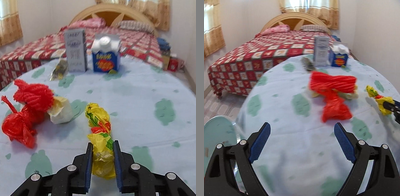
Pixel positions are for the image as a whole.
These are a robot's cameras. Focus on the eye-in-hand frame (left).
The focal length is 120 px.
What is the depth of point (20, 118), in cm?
15.1
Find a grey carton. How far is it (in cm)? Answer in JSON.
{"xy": [75, 50], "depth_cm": 29.3}
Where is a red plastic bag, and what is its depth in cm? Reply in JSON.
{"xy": [19, 125], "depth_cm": 14.8}
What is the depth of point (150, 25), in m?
1.58
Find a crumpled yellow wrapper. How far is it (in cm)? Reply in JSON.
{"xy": [99, 120], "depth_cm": 15.4}
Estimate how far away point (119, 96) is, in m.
0.25
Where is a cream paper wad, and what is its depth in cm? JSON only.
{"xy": [62, 112], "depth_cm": 17.3}
